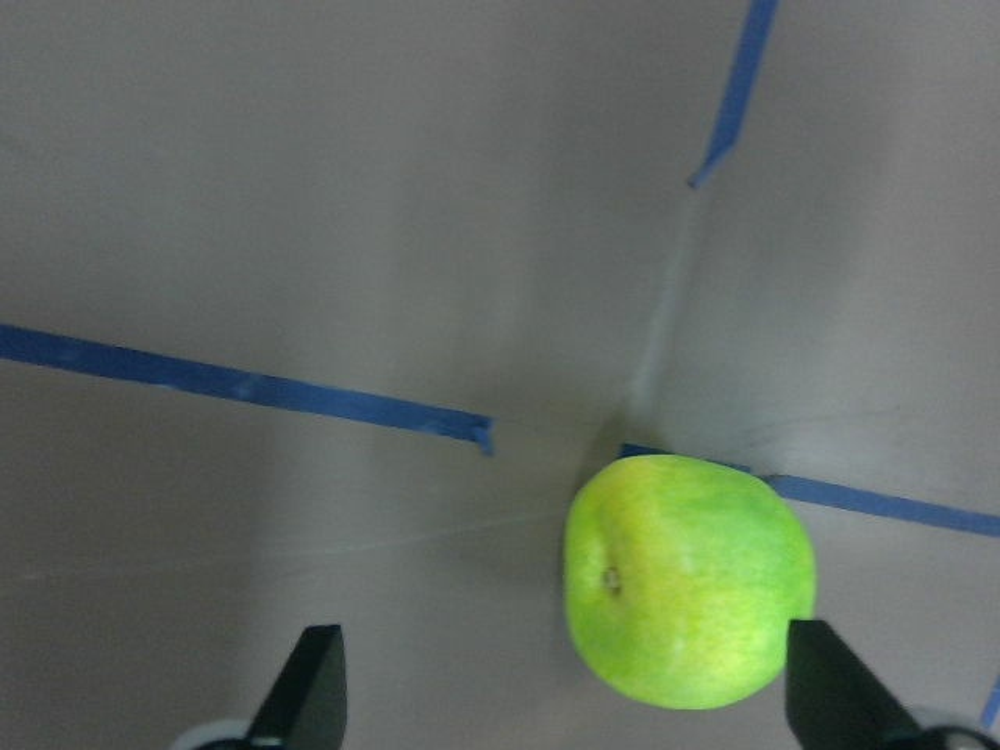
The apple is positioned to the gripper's right.
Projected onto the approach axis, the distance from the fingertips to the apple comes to 4.9 cm.
